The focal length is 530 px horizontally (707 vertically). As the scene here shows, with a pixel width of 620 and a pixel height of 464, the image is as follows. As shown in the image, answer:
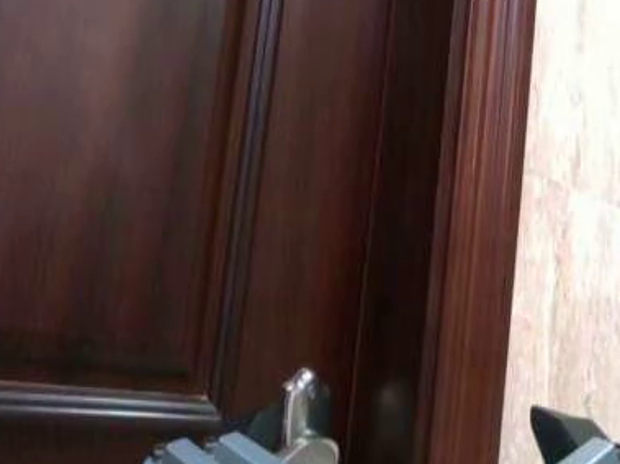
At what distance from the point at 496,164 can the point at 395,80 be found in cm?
12.3

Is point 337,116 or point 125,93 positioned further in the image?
point 337,116

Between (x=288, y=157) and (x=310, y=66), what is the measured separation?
0.066 m

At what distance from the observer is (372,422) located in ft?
1.485

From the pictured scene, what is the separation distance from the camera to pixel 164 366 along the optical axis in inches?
16.40

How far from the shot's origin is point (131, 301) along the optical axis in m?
0.408

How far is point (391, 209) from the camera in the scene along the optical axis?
472 millimetres

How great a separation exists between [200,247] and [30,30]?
0.516ft

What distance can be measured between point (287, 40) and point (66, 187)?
0.195m

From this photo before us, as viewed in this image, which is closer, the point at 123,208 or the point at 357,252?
the point at 123,208

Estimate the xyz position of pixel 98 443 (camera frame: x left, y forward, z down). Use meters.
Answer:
(0.145, 0.392, 0.111)

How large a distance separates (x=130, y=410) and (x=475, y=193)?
28.9cm

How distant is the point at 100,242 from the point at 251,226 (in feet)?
0.367

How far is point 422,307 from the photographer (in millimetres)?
420

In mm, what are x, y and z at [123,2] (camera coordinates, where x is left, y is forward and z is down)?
(134, 410, -126)

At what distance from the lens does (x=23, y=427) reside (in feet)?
1.225

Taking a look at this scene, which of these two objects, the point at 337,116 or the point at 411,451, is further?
the point at 337,116

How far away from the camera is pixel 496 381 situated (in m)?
0.409

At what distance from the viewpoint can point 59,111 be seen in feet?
1.282

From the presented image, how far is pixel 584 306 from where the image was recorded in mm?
493

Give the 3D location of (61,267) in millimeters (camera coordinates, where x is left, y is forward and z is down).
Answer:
(168, 389, 18)
